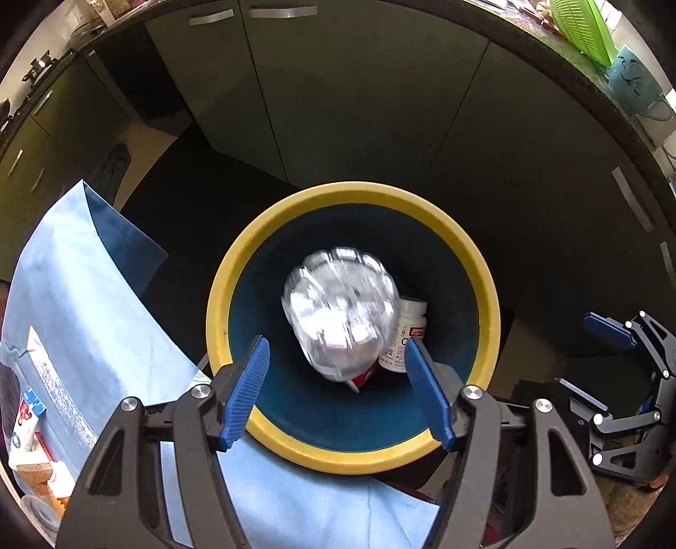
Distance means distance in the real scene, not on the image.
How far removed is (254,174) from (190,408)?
984 millimetres

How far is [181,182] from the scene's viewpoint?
0.93 metres

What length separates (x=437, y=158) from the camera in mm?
412

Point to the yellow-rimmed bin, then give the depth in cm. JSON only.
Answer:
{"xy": [351, 458], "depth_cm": 15.8}

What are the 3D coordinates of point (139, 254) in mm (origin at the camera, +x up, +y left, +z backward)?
(39, 343, -360)

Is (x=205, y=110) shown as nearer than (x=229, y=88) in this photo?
No

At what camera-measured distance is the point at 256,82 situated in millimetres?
440

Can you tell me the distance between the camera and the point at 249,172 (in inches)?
35.78

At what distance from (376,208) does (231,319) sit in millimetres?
151

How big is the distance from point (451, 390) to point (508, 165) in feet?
1.34

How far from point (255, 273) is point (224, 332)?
5.6 centimetres

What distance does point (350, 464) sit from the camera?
15.4cm

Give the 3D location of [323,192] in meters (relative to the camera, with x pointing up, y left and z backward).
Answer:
(0.068, 0.010, -0.203)

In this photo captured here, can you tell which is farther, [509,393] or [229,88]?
[509,393]

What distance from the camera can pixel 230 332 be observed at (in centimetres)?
18.7

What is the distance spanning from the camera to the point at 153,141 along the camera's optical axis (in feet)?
3.31

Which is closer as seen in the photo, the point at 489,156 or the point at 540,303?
the point at 489,156

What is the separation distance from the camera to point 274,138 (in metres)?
0.63
